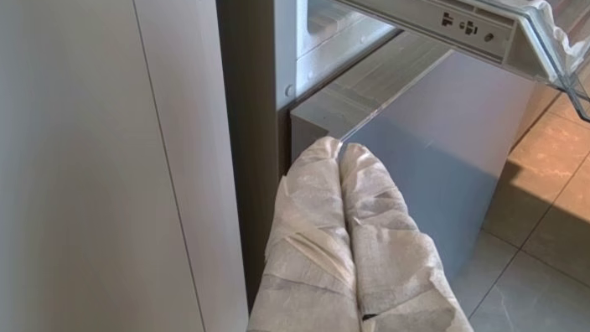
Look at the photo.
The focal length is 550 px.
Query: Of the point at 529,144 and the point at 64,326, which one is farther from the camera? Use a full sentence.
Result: Comparing the point at 64,326 with the point at 529,144, the object at greater depth is the point at 529,144.
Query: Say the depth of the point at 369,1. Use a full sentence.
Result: The point at 369,1 has a depth from the camera of 17.6 inches.
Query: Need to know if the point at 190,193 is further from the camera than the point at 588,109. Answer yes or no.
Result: Yes.
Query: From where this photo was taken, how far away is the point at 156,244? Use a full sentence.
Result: Seen from the camera, the point at 156,244 lies at a depth of 17.8 inches.
